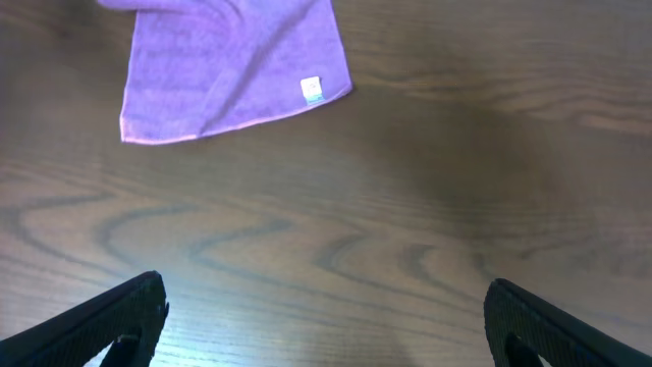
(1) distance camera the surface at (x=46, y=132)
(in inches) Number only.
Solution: 14.4
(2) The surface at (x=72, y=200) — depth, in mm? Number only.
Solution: 351
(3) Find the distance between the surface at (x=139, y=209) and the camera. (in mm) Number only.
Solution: 353
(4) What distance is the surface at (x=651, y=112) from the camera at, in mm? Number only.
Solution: 422
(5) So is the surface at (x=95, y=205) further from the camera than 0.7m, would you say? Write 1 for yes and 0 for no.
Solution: 0
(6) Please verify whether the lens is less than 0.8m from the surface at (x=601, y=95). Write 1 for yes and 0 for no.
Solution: 1
